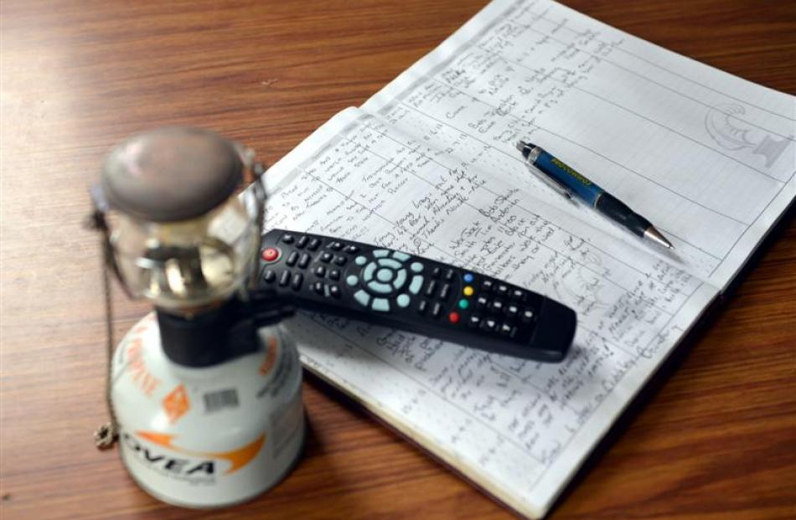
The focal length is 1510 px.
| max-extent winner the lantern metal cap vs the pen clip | The lantern metal cap |
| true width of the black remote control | 3.9 cm |
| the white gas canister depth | 72.9 cm |
